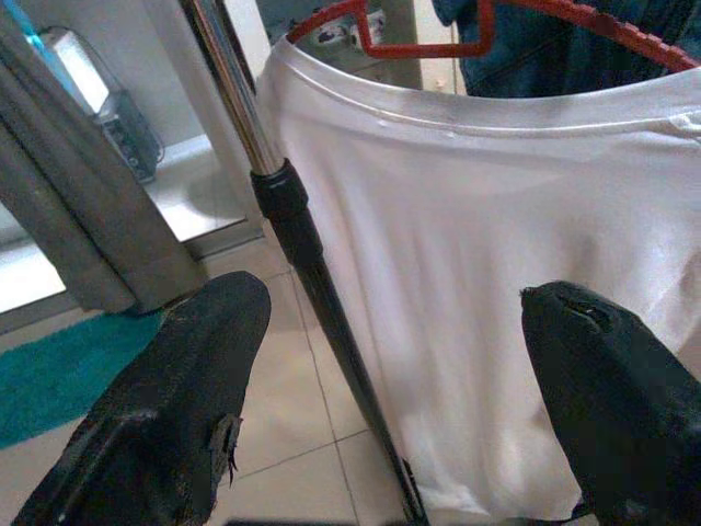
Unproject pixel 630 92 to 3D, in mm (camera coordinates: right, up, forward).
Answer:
(120, 74, 193)

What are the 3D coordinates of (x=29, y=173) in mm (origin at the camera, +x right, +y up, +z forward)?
(-650, 176, 884)

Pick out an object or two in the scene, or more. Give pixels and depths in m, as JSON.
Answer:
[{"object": "white shirt", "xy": [460, 273], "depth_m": 0.335}]

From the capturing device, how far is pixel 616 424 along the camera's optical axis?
0.068 metres

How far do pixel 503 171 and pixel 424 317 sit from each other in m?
0.192

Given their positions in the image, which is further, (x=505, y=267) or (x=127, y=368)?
(x=505, y=267)

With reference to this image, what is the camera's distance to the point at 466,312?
0.369 m

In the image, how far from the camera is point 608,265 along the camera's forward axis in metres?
0.252

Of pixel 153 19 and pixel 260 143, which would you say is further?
pixel 153 19

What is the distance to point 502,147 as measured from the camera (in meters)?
0.240

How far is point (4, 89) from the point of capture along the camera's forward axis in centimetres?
80.9

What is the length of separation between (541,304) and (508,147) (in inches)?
6.60

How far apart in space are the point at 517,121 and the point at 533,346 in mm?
165

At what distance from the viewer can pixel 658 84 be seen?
0.186m

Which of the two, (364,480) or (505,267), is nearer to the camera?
(505,267)

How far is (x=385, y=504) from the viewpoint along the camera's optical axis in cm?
79.9

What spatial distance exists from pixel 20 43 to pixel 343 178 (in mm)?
831

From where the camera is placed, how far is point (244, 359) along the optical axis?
87 millimetres
